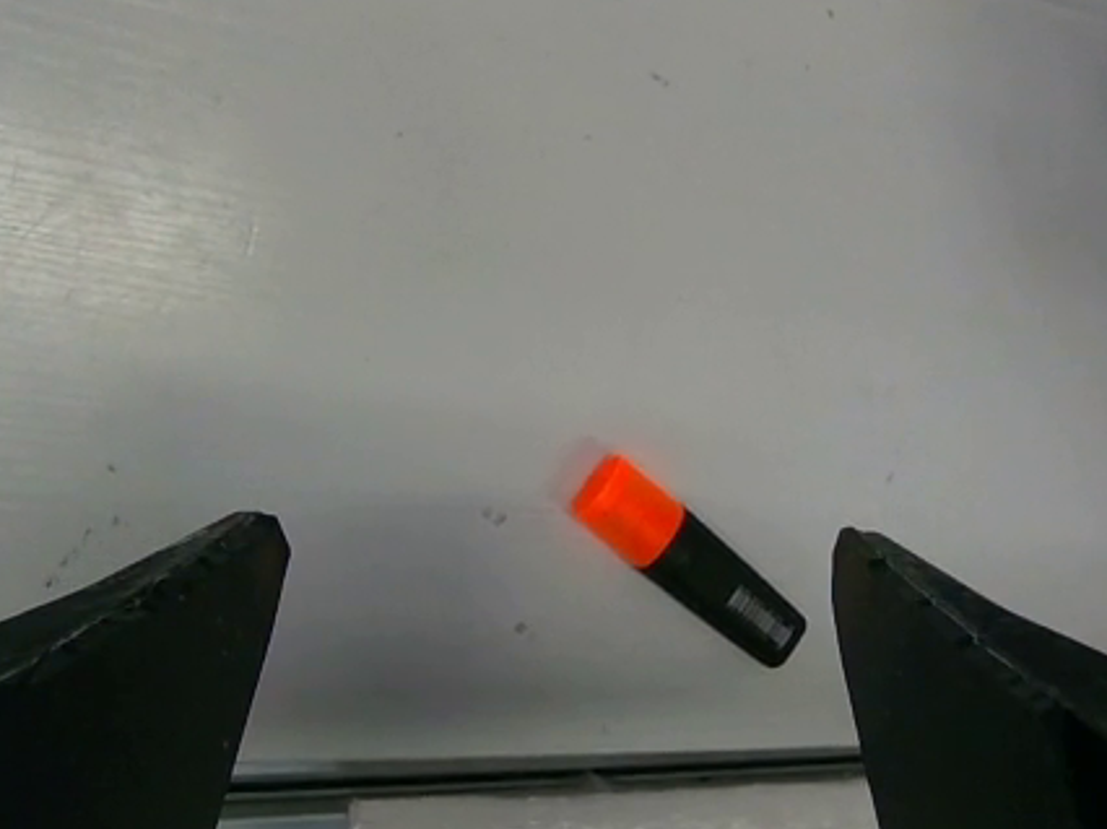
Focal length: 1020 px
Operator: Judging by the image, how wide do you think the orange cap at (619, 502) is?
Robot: 3.6 centimeters
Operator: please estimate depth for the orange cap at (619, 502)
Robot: 34.4 centimeters
